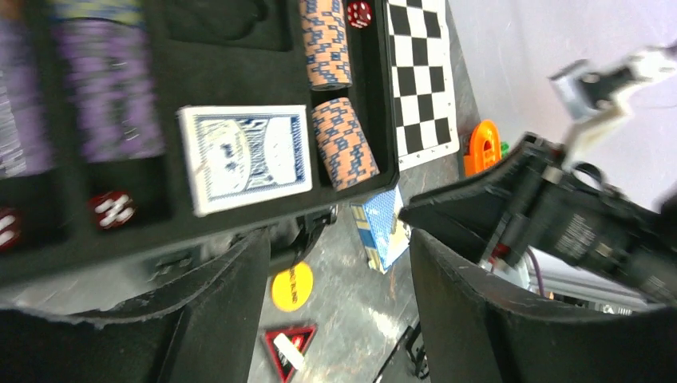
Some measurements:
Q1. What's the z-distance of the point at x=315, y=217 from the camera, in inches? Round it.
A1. 12 inches from the camera.

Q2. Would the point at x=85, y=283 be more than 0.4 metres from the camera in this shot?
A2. no

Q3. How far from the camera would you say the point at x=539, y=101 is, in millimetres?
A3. Estimated at 550 millimetres.

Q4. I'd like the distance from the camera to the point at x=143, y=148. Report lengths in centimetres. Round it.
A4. It's about 18 centimetres away.

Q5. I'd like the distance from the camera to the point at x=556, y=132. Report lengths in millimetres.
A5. Close to 562 millimetres.

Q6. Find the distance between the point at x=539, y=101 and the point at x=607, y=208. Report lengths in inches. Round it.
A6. I'd say 15 inches.

